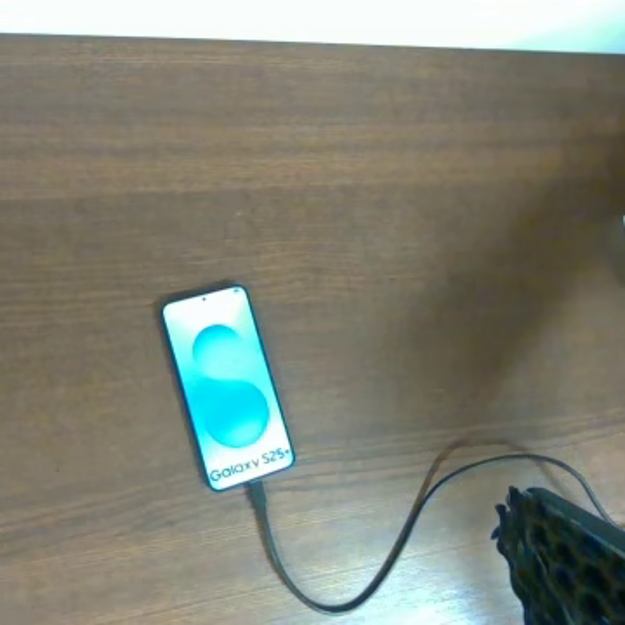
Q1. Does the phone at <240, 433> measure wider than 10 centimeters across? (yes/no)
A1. no

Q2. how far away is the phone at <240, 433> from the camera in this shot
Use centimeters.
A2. It's 46.1 centimeters away.

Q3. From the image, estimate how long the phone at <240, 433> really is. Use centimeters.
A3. Looks like 15.7 centimeters.

